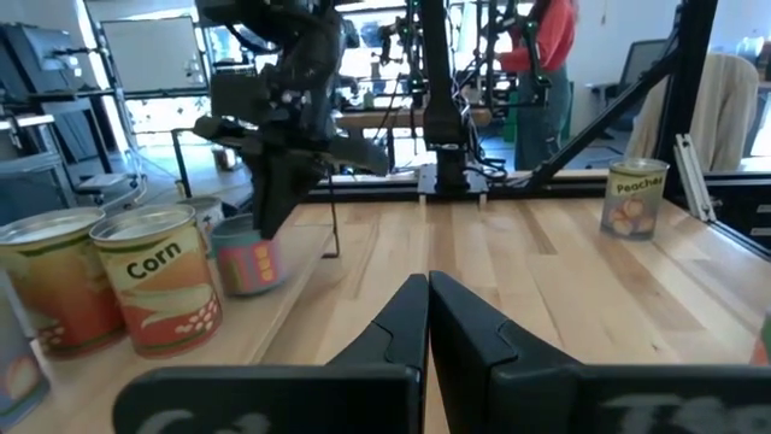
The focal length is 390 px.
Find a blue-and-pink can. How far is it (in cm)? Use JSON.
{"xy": [247, 254], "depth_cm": 35.5}
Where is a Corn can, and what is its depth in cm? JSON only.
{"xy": [151, 247], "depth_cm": 26.4}
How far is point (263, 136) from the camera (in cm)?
33.3
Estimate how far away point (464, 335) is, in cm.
7.1
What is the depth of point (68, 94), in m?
3.193
